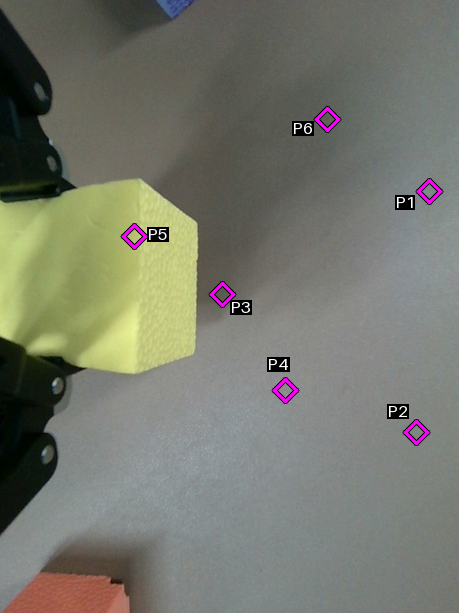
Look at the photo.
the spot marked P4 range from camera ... 0.209m
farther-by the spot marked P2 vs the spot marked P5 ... 0.087m
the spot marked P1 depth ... 0.201m
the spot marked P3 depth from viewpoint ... 0.216m
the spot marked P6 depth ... 0.211m
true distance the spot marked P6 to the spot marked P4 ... 0.156m
